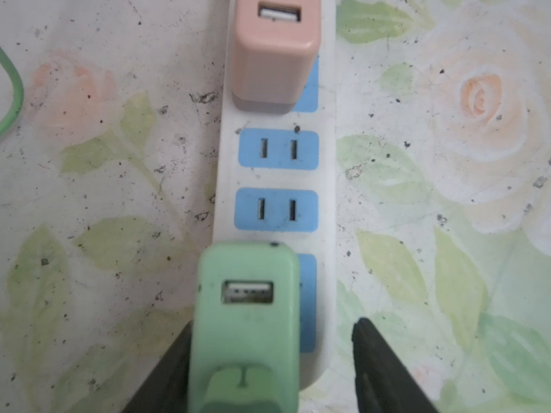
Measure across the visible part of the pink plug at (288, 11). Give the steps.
True span: about 2.5 cm
Edges: (235, 8), (320, 14)
Span in pixels = sqrt((320 - 235)^2 + (14 - 8)^2) = 85 px
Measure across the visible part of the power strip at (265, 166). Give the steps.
True span: about 4.4 cm
Edges: (218, 166), (334, 166)
Span in pixels = 334 - 218 = 116 px
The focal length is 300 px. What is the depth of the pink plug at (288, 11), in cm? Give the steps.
Depth = focal length * true span / span in pixels = 300 * 2.5 / 85 = 8.8 cm
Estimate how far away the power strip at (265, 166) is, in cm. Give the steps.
Depth = focal length * true span / span in pixels = 300 * 4.4 / 116 = 11.4 cm
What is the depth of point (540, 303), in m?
0.151
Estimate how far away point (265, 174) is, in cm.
11.2
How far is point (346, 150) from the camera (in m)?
0.159
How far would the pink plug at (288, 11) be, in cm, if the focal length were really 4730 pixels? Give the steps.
Depth = focal length * true span / span in pixels = 4730 * 2.5 / 85 = 139.1 cm
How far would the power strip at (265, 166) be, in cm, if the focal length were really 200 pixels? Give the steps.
Depth = focal length * true span / span in pixels = 200 * 4.4 / 116 = 7.6 cm
